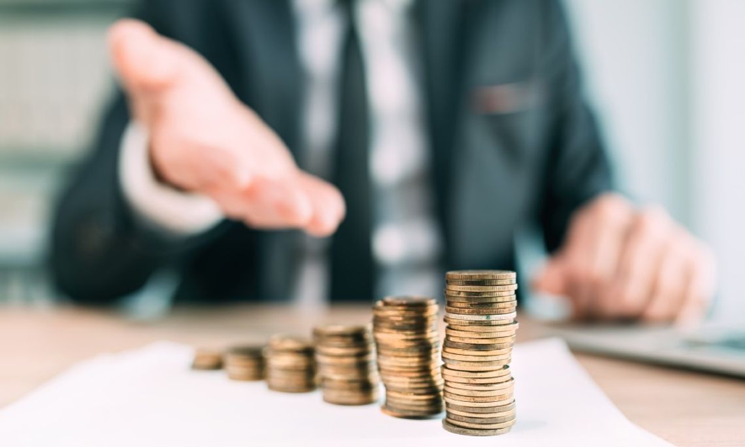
[request] Measured side to side, is the stack of gold coins at (479, 351) larger than 0.38 inches?
[reply] yes
[request] Let me know the length of the stack of gold coins at (479, 351). Report lengths in inches. A rough figure will do. Use a full sentence.
[reply] The span of the stack of gold coins at (479, 351) along its longest direction is 2 inches.
[request] What's the depth to the shirt cuff at (159, 193), in inches? A rough figure will do. Use a full sentence.
[reply] The shirt cuff at (159, 193) is at a depth of 20 inches.
[request] What is the depth value of the gold coin at (472, 430), in inches? A rough figure will do. Use a full sentence.
[reply] From the viewpoint of this photo, the gold coin at (472, 430) is 11 inches away.
[request] What distance separates the stack of gold coins at (479, 351) from the gold coin at (472, 430), in inches? A rough figure will do. Use a full sentence.
[reply] The direct distance between the stack of gold coins at (479, 351) and the gold coin at (472, 430) works out to 1 inch.
